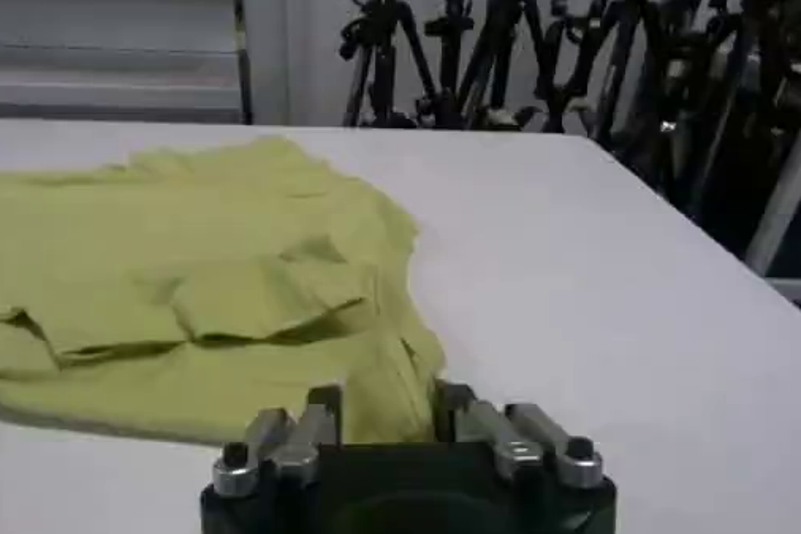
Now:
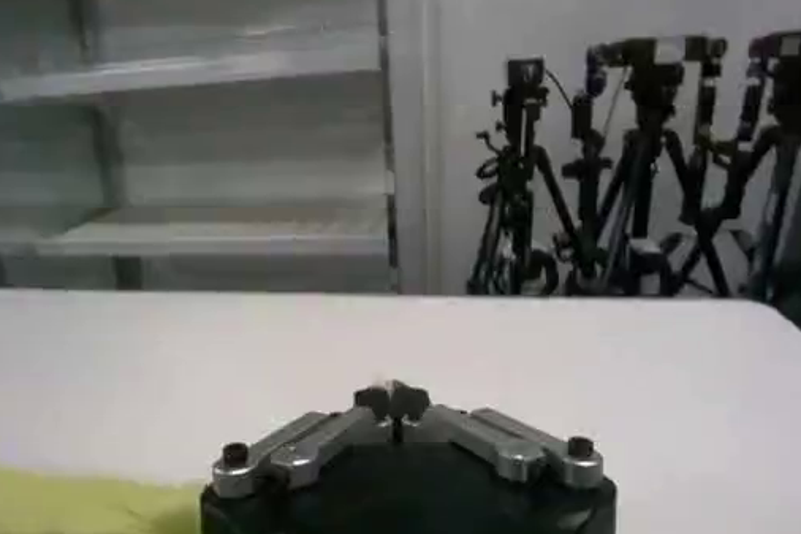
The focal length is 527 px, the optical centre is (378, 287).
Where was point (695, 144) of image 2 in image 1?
[552, 17]
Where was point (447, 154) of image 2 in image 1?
[311, 13]
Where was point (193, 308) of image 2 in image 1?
out of view
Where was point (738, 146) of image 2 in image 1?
[590, 23]
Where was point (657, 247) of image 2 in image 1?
[512, 119]
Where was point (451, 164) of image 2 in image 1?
[316, 24]
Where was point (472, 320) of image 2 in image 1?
[315, 145]
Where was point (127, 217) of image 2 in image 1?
out of view
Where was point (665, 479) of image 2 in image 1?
[476, 255]
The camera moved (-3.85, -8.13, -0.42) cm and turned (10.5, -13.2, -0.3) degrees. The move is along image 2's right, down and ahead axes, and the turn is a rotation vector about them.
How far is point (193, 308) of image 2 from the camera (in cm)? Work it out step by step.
Match in image 1: out of view, so can't triangulate
Depth ~ 64.5 cm
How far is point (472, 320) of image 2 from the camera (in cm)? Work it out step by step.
Match in image 1: (315, 145)
Lens distortion: small
Without the rotation = (315, 145) rotated by (-10.5, 13.2, 0.3) degrees = (438, 245)
Parallax in y = 245 - 320 = -75 px
Pixels from centre = 245 - 287 = -42 px
Depth = (focal length * move down - pixels from centre * move ahead) / parallax = (527 * (-8.13) - (-42) * (-0.42)) / (-75) = (-4284.51 - 17.64) / (-75) = -4302.15 / (-75) = 57.4 cm
